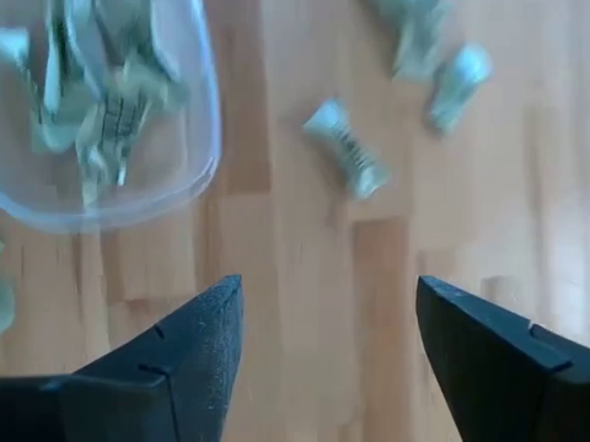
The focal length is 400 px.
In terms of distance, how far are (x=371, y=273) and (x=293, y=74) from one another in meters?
0.123

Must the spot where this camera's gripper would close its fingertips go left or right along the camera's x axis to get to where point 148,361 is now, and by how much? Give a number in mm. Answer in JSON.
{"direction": "left", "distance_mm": 34}

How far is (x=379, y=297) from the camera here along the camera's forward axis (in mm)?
237

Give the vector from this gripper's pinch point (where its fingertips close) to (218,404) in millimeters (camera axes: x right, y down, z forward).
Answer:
(-26, 19, -27)

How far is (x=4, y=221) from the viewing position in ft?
0.597

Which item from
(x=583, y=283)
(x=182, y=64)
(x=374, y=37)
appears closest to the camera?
(x=182, y=64)

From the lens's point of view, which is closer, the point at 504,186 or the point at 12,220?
the point at 12,220

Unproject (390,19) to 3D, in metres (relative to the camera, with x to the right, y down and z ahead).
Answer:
(0.056, -0.118, 0.232)

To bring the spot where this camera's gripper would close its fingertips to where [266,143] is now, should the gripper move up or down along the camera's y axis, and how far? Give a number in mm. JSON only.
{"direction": "up", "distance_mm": 62}

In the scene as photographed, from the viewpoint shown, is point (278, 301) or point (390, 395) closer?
point (278, 301)

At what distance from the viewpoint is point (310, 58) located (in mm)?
225

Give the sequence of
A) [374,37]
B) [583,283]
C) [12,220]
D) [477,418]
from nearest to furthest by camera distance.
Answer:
[477,418] → [12,220] → [374,37] → [583,283]

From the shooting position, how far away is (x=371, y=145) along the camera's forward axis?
0.236m

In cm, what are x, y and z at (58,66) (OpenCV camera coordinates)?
(-10.7, -7.0, 17.8)

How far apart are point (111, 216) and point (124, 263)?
24 mm

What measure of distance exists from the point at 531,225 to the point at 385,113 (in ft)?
0.429

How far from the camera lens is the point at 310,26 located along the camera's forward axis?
0.737 ft

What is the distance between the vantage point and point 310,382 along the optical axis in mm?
225

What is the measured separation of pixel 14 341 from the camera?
0.183 m

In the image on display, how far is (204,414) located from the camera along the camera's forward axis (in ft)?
0.242

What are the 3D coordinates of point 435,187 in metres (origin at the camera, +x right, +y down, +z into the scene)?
(0.088, -0.021, 0.248)

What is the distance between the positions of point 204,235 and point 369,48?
14.5 centimetres

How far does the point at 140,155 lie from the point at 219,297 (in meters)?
0.134

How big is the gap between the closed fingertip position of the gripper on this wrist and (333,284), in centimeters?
12.2

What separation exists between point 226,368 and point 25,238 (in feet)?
0.491

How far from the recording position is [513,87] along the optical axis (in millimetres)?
265

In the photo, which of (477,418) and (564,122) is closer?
(477,418)
